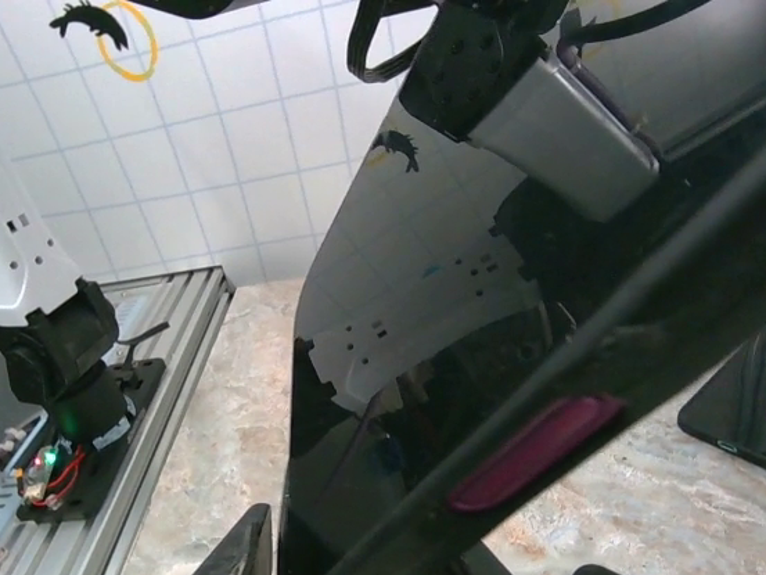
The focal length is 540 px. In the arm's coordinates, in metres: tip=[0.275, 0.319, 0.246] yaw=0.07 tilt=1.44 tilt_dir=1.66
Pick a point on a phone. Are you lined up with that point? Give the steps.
Phone: pixel (730, 414)
Spot straight below the gripper: below the image
Error right in the image ≈ 0.238 m
Error up in the image ≈ 0.228 m
Image right, in the arm's axes = (cos(yaw), sin(yaw)) = (cos(0.07), sin(0.07)) = (0.998, 0.070)
Image up, in the arm's axes = (-sin(yaw), cos(yaw)) = (-0.070, 0.998)
Move = error right · image right + error up · image up = 0.238 · (0.998, 0.070) + 0.228 · (-0.070, 0.998) = (0.222, 0.244) m
Goal = tip + move = (0.275, 0.319) + (0.222, 0.244) = (0.497, 0.563) m
Length of the move = √(0.222² + 0.244²) = 0.330 m
Lined up (within 0.02 m)? 0.330 ≥ 0.02, so no
